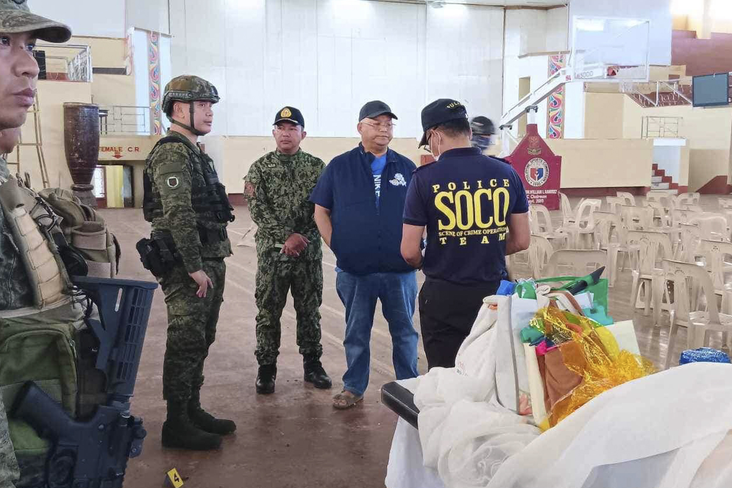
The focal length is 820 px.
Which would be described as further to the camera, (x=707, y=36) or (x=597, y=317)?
(x=707, y=36)

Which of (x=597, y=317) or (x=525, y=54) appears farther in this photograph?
(x=525, y=54)

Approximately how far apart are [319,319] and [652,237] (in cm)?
350

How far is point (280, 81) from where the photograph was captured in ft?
70.7

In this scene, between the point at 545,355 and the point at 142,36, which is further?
the point at 142,36

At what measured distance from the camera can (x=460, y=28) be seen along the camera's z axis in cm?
2308

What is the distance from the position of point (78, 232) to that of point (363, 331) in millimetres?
2995

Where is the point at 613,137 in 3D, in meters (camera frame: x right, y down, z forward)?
(6.76, -2.90, 22.34)

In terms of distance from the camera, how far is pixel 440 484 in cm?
269

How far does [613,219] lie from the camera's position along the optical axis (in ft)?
31.1

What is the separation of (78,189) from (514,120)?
11593 mm

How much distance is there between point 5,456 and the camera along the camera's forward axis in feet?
3.78

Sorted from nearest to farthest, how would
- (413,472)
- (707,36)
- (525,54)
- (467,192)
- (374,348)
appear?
(413,472) < (467,192) < (374,348) < (525,54) < (707,36)

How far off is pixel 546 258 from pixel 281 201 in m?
3.49

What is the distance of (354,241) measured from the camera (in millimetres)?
4250

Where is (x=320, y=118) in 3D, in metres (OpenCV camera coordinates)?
(-1.21, -3.35, 22.12)

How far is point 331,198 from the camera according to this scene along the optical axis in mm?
4381

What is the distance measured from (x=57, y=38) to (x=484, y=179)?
7.47 feet

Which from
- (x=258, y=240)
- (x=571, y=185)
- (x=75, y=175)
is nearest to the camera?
(x=258, y=240)

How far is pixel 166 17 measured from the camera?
66.0 feet

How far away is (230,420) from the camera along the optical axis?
4246 mm

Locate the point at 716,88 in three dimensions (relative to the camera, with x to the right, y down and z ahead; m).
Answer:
(9.32, -4.12, 21.77)

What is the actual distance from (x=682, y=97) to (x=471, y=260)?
22.3 m
